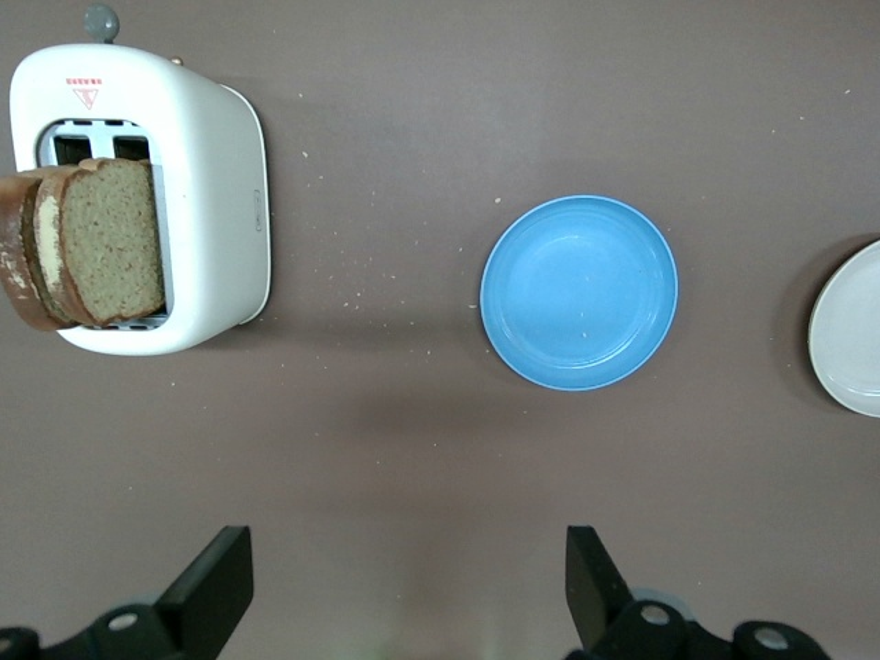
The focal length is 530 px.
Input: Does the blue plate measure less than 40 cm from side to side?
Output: Yes.
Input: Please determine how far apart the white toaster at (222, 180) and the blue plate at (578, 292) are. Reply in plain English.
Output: Somewhere around 34.9 cm.
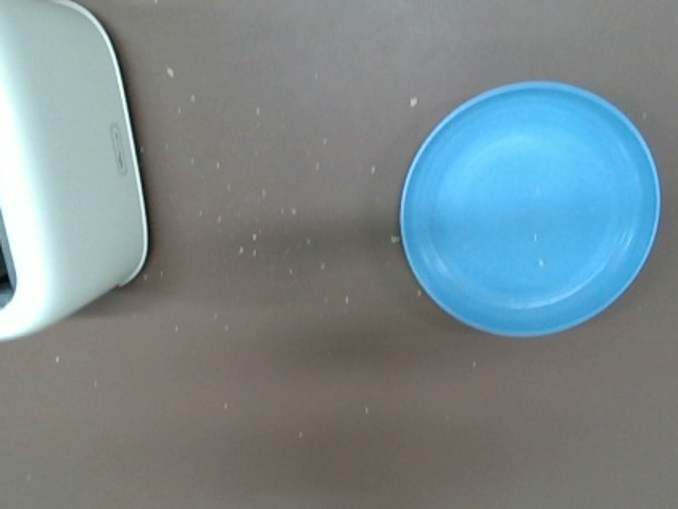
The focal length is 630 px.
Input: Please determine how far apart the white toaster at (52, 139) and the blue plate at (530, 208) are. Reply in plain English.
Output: Somewhere around 35.2 cm.
